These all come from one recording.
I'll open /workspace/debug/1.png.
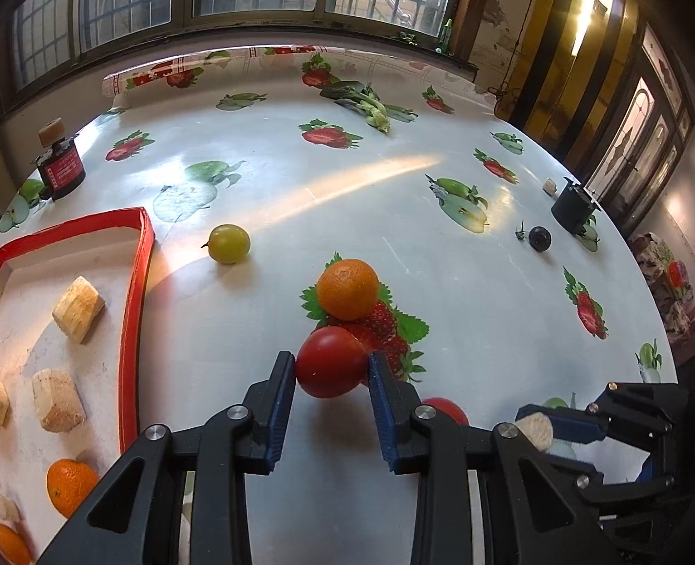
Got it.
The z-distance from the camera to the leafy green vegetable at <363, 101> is 37.4 cm.
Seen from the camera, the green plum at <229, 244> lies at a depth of 16.1 cm.
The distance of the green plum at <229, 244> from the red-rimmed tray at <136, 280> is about 6.2 cm.
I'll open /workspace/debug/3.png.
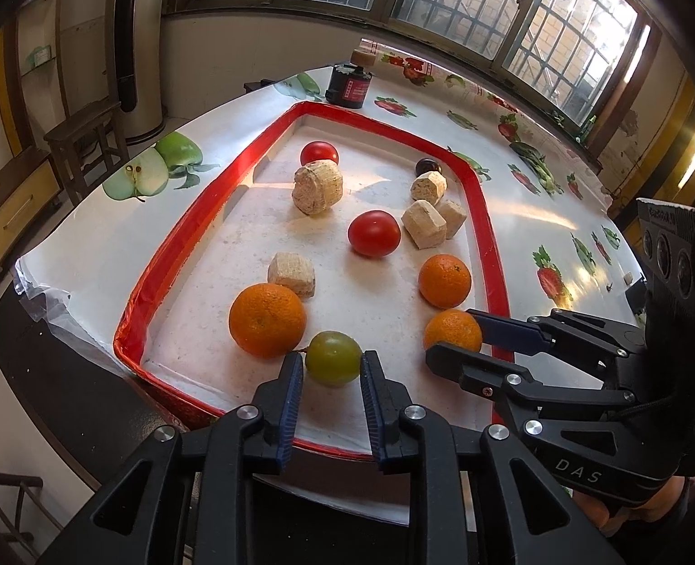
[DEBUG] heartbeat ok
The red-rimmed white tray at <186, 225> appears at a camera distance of 13.3 cm.
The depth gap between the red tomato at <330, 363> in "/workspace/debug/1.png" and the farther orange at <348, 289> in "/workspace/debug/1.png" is 3.8 cm.
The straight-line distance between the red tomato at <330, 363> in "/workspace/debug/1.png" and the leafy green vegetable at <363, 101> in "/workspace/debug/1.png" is 41.4 cm.
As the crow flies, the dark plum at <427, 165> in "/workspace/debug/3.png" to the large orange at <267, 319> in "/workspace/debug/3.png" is 23.0 cm.
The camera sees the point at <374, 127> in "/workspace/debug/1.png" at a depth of 35.3 cm.
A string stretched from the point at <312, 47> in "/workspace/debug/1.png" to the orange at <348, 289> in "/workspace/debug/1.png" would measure 47.5 cm.
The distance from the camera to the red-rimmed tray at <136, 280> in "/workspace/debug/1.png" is 12.4 cm.
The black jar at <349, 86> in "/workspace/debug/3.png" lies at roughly 32.4 cm from the camera.
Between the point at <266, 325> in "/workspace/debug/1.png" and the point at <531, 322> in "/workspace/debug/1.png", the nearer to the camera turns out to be the point at <266, 325> in "/workspace/debug/1.png".
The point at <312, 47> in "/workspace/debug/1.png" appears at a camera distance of 36.3 cm.
